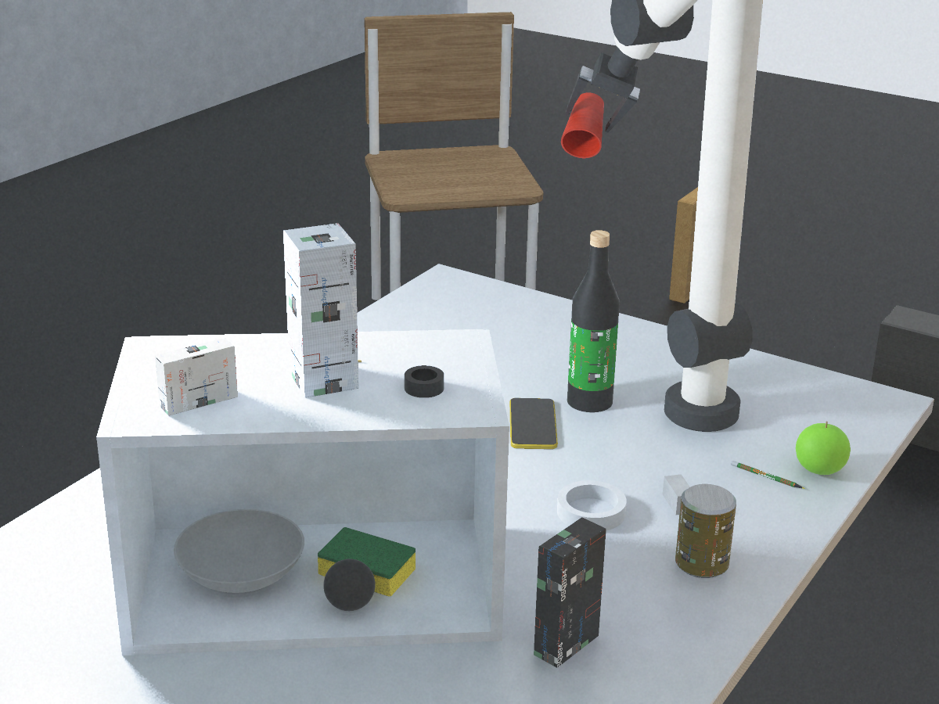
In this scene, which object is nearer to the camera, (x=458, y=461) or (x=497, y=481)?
(x=497, y=481)

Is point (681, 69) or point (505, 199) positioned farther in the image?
point (681, 69)

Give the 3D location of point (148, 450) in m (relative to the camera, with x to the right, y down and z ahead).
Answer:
(-0.438, 0.134, 1.982)

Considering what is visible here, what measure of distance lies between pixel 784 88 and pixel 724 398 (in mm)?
4319

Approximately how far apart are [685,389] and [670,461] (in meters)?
0.15

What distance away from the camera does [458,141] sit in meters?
5.68

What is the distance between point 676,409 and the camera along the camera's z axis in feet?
7.69

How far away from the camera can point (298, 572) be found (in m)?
1.96

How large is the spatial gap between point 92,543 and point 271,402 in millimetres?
452

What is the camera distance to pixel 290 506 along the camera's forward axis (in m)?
2.04

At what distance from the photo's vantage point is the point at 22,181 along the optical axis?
5.22 meters

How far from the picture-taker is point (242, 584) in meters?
1.86

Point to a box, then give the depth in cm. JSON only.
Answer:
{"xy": [321, 309], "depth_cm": 172.3}

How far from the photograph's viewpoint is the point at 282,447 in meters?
2.00

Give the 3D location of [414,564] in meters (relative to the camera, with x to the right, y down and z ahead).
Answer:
(-0.074, 0.286, 1.957)

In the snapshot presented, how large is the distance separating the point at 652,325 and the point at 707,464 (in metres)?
0.49

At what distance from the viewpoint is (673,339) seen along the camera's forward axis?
7.647 ft

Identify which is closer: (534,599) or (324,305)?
(324,305)
